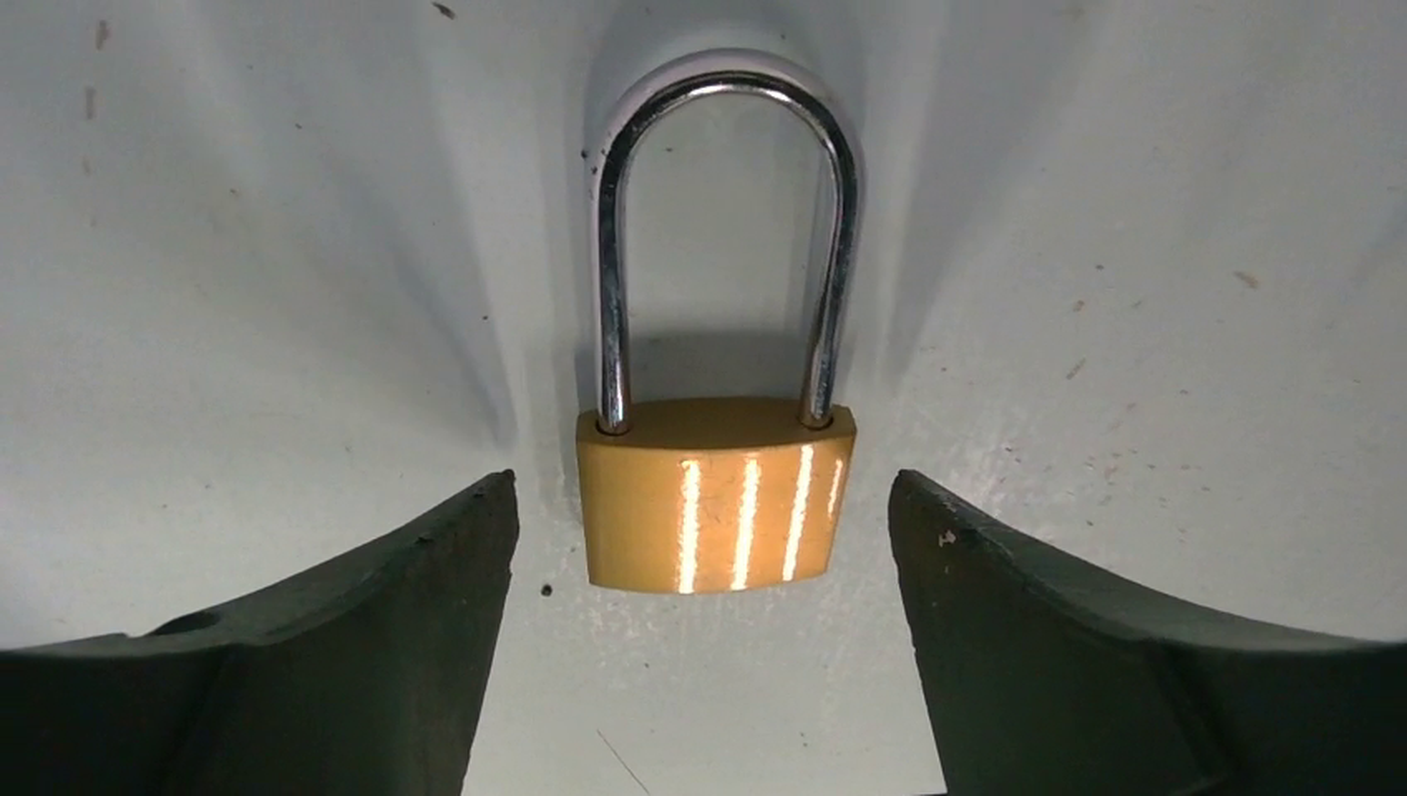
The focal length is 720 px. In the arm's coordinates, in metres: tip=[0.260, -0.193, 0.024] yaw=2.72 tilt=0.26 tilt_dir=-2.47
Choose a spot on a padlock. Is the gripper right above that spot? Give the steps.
Padlock: at (710, 473)
Where the gripper would land: (701, 490)
Offset right in the image ≈ 0.001 m
Offset up in the image ≈ 0.009 m
Image right, in the arm's axes = (cos(yaw), sin(yaw)) = (cos(2.72), sin(2.72)) = (-0.912, 0.409)
Image up, in the arm's axes = (-sin(yaw), cos(yaw)) = (-0.409, -0.912)
Move = offset right · image right + offset up · image up = 0.001 · (-0.912, 0.409) + 0.009 · (-0.409, -0.912) = (-0.005, -0.008) m
Target = tip + move = (0.260, -0.193) + (-0.005, -0.008) = (0.255, -0.201) m
Length of the move = √((-0.005)² + (-0.008)²) = 0.009 m
Lined up (within 0.02 m)? 0.009 < 0.02, so yes
